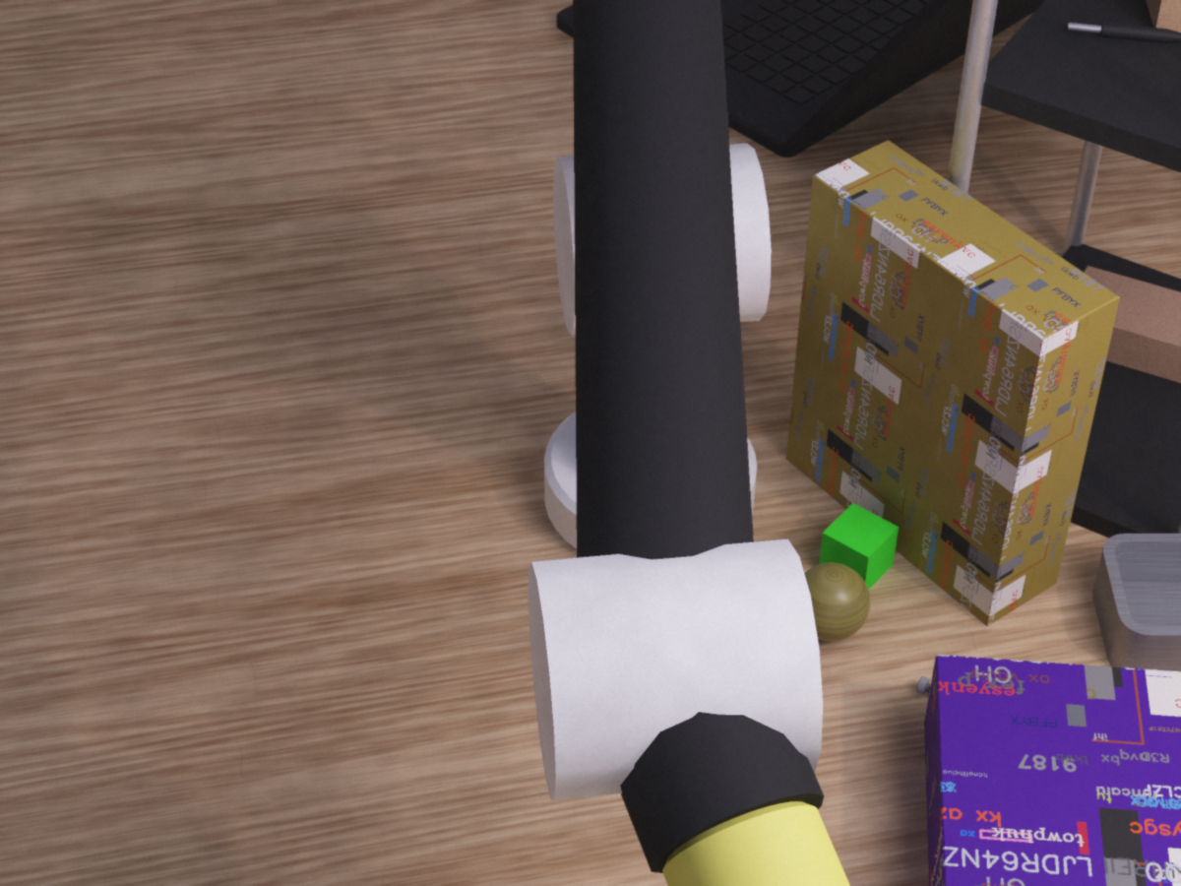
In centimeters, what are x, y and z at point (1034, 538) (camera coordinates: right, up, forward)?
(24.1, -5.2, 119.2)

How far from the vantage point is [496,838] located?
1.108m

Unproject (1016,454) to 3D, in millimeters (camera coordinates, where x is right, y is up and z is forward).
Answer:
(219, -6, 1130)

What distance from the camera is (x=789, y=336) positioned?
55.08 inches

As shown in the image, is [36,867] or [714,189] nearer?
[714,189]

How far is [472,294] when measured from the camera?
4.681 feet

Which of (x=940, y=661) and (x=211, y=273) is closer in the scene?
(x=940, y=661)

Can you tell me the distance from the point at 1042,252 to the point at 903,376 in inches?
4.14

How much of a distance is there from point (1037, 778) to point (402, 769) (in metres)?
0.324

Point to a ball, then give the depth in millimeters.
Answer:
(838, 601), 1179 millimeters

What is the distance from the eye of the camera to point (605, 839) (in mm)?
1109

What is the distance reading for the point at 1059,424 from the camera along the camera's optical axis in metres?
1.135

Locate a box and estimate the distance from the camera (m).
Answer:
(945,376), 1.151 m

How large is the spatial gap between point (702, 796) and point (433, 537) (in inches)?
19.07

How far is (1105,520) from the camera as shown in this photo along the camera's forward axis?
126.2cm

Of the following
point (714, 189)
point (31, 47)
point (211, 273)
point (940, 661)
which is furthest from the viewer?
point (31, 47)

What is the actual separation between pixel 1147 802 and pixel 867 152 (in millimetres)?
374

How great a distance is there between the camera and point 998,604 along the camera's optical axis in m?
1.209

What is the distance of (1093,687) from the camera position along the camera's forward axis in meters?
1.112
